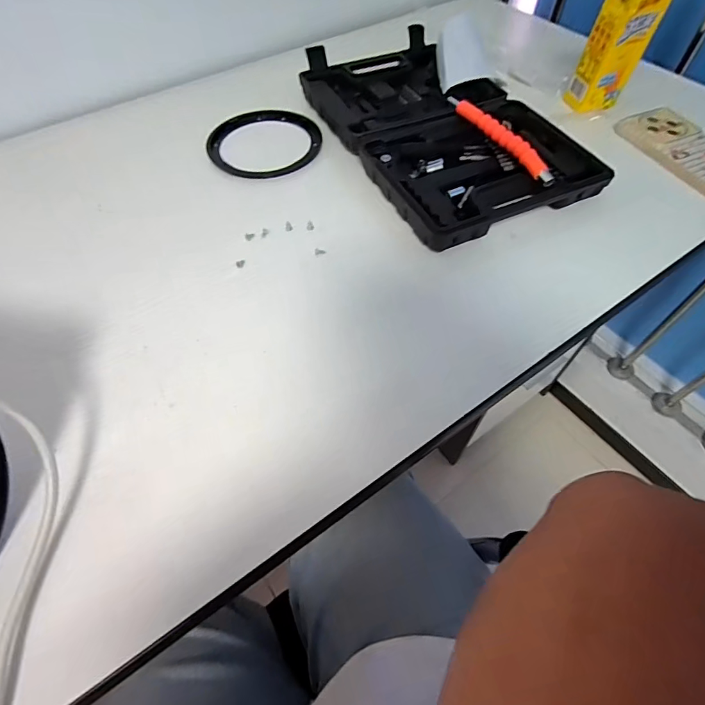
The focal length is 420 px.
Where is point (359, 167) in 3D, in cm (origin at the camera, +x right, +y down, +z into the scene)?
(0.8, -20.7, 47.5)

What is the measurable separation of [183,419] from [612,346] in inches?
44.85

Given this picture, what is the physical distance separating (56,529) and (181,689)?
0.214m

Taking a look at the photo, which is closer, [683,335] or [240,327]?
[240,327]

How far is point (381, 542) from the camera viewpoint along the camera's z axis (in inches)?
18.40

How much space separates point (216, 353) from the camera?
34.6 centimetres

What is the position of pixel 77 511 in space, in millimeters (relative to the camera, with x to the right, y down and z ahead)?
(-181, 105, 280)

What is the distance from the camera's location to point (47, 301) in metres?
0.375

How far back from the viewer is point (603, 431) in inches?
44.27

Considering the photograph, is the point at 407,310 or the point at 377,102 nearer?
the point at 407,310

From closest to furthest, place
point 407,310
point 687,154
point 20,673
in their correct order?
1. point 20,673
2. point 407,310
3. point 687,154

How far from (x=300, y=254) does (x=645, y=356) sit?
40.77 inches

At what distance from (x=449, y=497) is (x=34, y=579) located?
89.3cm

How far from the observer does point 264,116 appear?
0.534 metres

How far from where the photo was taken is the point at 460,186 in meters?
0.434

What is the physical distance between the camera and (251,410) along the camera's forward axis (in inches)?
13.53

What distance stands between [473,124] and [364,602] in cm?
52.8

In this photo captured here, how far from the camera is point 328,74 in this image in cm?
54.0

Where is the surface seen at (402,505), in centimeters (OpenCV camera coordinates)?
(5.7, 17.5, 48.5)

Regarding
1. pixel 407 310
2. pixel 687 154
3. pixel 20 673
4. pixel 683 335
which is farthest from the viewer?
pixel 683 335

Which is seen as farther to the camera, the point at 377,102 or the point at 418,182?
the point at 377,102

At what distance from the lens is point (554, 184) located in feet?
1.346

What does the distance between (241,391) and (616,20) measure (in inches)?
22.12
